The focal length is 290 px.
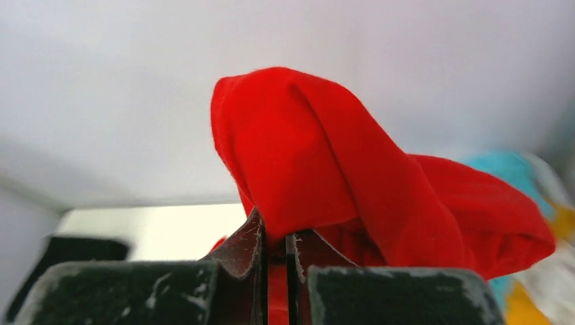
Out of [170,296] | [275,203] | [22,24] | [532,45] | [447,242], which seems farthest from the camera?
[22,24]

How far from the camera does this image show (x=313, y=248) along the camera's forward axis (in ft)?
0.28

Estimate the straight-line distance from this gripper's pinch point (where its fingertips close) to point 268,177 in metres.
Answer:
0.04

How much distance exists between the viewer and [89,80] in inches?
17.41

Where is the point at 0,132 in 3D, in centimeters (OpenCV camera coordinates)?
(-59.4, -6.6, 59.9)

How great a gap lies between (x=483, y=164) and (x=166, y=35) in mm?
500

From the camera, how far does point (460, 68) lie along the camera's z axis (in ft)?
1.12

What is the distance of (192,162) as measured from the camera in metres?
0.59

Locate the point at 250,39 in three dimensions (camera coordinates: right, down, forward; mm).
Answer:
(-45, -149, 349)

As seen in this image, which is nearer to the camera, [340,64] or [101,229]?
[340,64]

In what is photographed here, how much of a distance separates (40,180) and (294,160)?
0.94m

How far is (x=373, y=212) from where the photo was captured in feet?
0.38

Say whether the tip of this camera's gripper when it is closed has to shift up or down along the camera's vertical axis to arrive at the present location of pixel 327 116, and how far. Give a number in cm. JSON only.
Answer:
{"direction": "up", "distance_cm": 3.9}

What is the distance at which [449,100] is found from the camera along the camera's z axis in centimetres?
38.3

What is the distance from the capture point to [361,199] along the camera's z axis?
0.379 feet

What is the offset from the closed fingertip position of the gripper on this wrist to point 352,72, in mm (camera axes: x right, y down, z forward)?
(85, -136, 219)

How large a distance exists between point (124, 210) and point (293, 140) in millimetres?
852

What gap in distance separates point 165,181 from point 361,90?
50.3 cm

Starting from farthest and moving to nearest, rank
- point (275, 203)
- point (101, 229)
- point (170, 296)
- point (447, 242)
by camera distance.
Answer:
point (101, 229), point (447, 242), point (275, 203), point (170, 296)

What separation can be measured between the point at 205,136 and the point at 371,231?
0.44 m

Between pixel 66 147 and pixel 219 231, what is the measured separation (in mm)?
370

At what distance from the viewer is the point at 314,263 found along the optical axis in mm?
73

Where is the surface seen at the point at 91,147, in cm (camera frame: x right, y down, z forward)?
(-40.8, -3.4, 60.2)

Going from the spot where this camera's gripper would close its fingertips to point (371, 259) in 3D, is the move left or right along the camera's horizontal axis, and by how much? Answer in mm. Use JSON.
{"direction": "right", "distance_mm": 42}

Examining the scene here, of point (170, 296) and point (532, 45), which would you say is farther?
point (532, 45)

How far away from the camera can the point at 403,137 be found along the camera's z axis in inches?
17.92

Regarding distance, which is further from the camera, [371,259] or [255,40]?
[255,40]
